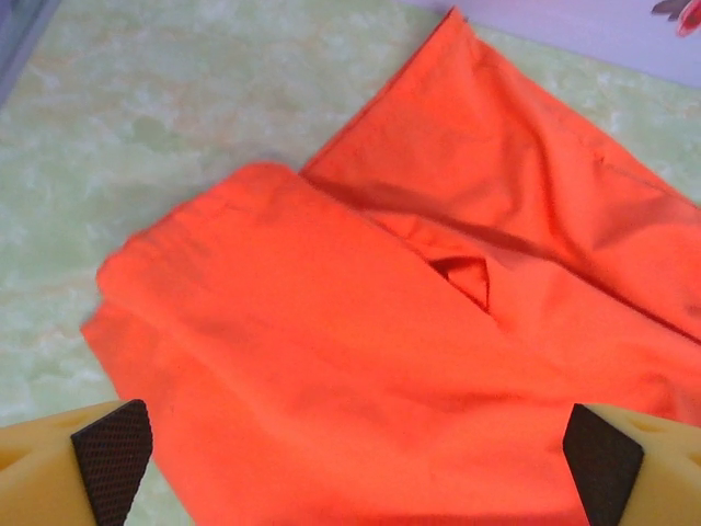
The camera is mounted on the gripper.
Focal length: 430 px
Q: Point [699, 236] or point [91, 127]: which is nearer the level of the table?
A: point [91, 127]
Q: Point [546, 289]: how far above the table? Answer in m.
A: 0.042m
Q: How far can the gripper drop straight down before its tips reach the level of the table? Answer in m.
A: 0.227m
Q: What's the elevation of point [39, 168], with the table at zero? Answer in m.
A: 0.000m
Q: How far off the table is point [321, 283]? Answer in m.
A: 0.022m
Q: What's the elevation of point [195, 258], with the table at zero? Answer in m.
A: 0.017m
